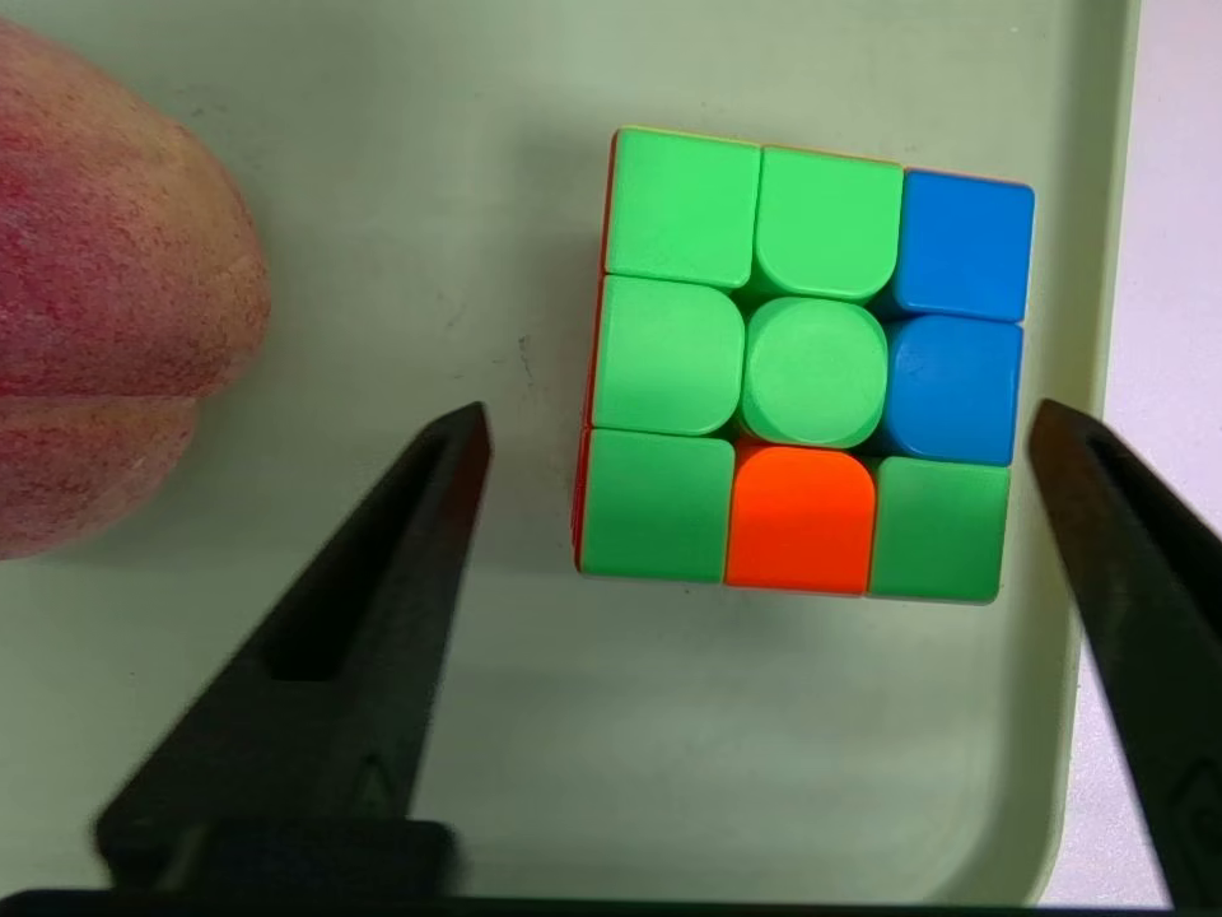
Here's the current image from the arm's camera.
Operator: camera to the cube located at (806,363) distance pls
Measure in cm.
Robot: 10.3cm
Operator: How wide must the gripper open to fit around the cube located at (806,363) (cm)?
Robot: 1.8cm
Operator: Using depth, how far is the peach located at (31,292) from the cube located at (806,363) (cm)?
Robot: 8.5cm
